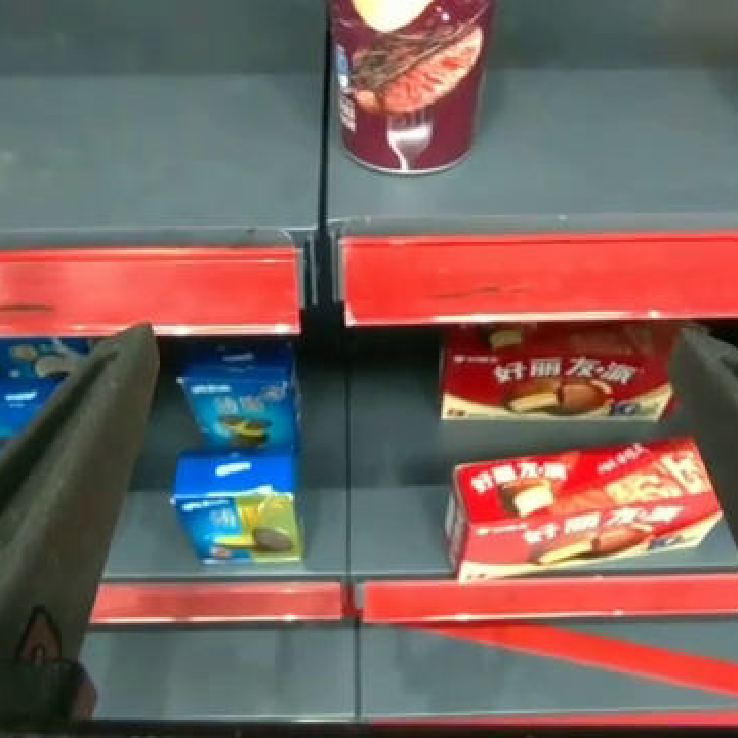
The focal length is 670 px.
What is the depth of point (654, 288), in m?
0.30
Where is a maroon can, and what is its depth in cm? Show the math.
Location: (411, 83)
Edges: (337, 87), (480, 87)
Span in the image = 480 - 337 = 143 px
Actual span ≈ 6.3 cm
Depth = focal length · actual span / span in the image = 670 · 6.3 / 143 = 29.5 cm
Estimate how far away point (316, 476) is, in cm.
66.2
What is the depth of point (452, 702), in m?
0.84
